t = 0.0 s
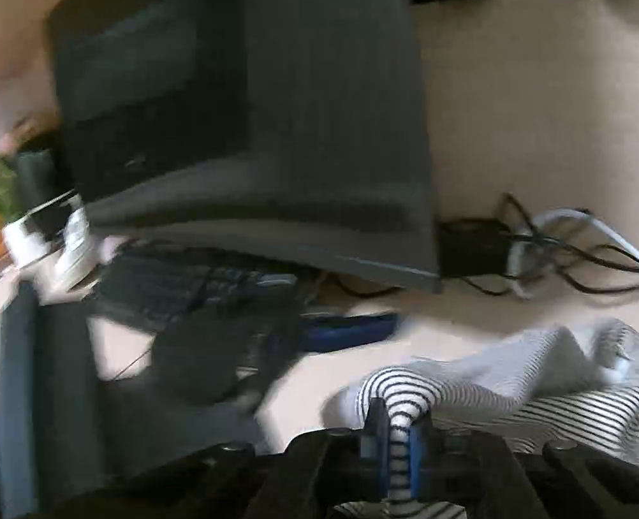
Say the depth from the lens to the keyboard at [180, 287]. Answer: 52.3 centimetres.
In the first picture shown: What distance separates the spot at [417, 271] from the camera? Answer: 34.2 centimetres.
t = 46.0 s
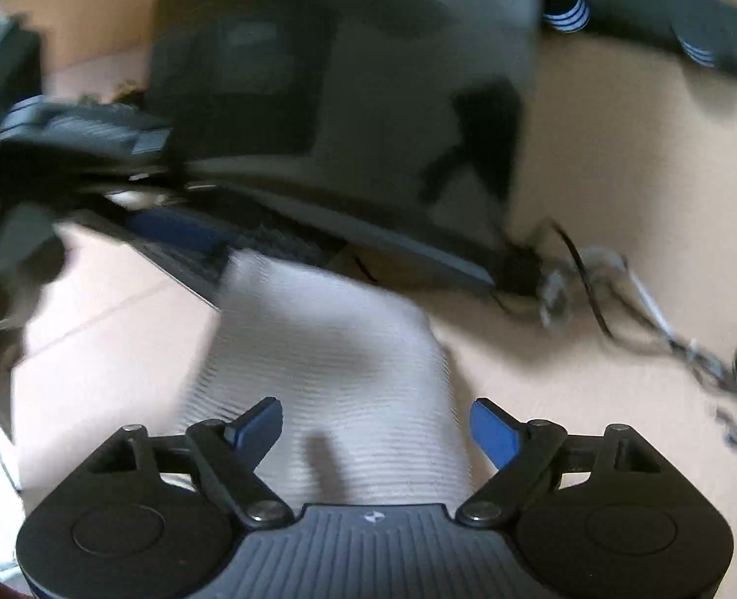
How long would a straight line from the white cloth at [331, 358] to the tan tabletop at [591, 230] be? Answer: 30.5 centimetres.
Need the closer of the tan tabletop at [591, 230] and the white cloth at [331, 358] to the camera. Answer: The white cloth.
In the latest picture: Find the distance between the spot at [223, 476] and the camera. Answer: 6.6 centimetres.
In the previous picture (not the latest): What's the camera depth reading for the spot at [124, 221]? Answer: 60.1 centimetres.
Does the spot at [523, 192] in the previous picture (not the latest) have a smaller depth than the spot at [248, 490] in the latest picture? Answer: No.
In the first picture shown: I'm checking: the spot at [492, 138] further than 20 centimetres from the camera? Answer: Yes.
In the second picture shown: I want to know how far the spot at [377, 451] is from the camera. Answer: 14.7 centimetres.
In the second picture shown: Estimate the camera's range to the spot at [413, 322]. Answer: 23.3 centimetres.
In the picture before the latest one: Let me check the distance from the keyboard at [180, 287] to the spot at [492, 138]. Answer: 36.5 centimetres.
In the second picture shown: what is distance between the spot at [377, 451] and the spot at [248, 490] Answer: 9.2 centimetres.
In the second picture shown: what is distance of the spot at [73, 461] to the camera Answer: 18.4 centimetres.
